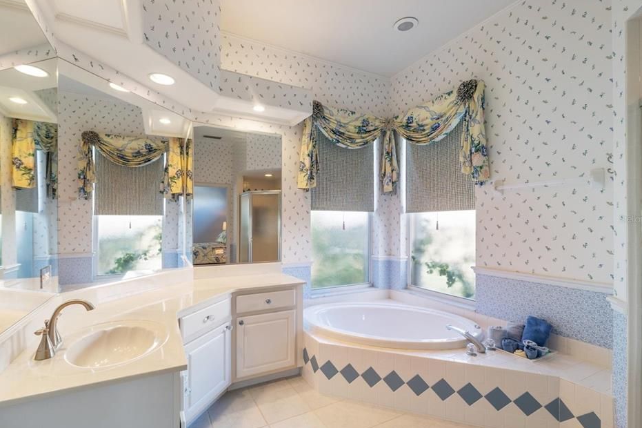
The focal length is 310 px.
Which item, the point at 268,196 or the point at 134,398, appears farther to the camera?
the point at 268,196

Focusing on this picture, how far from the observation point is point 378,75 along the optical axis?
350cm

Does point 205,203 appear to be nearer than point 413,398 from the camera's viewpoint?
No

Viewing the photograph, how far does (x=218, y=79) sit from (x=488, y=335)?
2733 mm

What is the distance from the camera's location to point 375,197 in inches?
136

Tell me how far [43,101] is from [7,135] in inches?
14.3

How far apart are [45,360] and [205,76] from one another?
5.69 ft

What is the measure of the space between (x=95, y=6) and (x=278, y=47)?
5.92 ft

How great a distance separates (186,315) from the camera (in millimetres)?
1742

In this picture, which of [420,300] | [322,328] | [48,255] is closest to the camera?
[48,255]

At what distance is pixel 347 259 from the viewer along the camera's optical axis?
3.45m

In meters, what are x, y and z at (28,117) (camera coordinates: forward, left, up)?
(1.10, 1.09, 0.36)

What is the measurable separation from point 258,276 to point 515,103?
2.50 metres

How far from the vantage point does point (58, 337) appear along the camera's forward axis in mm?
1180

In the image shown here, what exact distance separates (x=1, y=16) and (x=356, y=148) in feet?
8.85

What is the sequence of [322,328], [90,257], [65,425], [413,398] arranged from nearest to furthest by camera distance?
[65,425] < [90,257] < [413,398] < [322,328]

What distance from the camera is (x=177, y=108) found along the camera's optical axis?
2303mm

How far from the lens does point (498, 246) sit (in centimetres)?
252

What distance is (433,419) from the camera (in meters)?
2.03

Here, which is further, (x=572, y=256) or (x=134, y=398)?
(x=572, y=256)

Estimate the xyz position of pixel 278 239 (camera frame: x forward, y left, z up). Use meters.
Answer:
(2.94, 0.42, -0.25)

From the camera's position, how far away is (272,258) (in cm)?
291

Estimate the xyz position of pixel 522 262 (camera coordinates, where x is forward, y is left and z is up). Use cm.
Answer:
(237, -150, -37)
